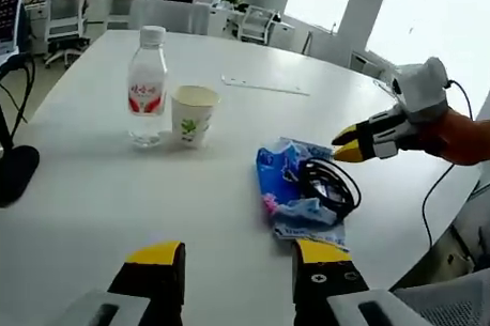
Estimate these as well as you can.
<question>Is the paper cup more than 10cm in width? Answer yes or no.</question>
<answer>no</answer>
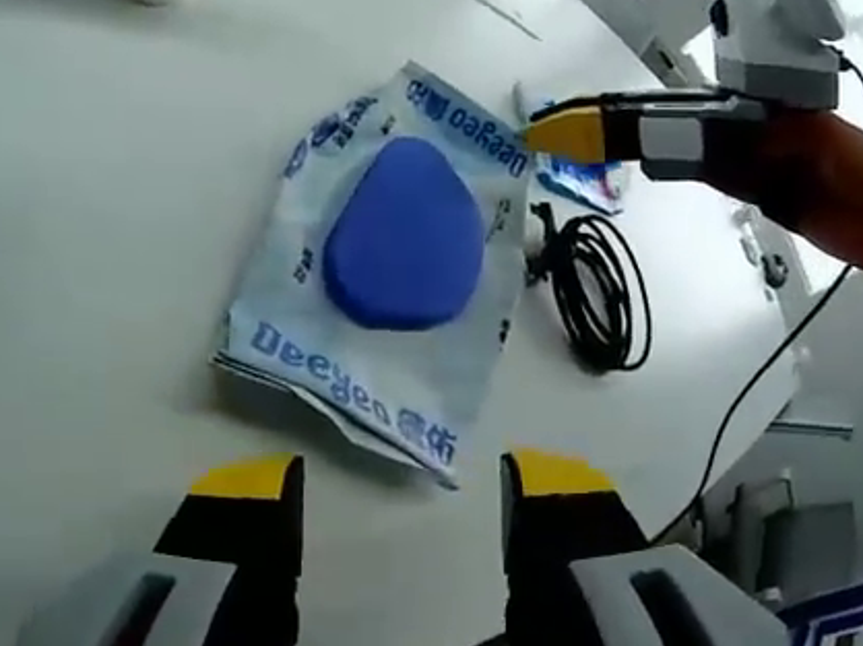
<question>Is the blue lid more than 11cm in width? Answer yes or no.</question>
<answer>no</answer>
